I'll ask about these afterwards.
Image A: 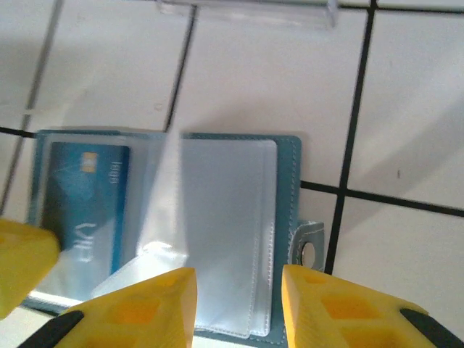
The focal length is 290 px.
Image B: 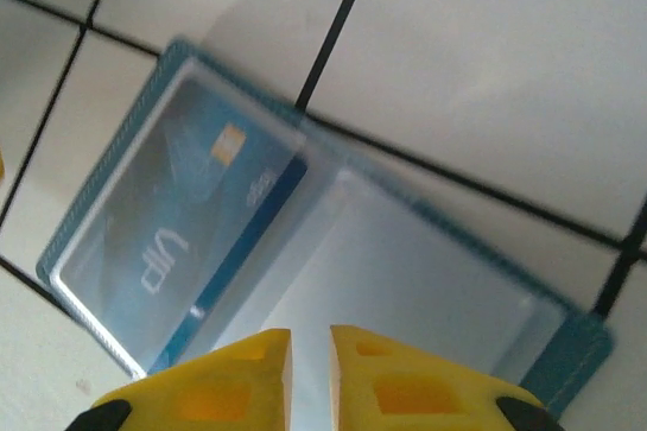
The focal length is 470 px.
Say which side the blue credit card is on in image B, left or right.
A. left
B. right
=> A. left
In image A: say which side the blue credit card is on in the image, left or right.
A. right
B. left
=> B. left
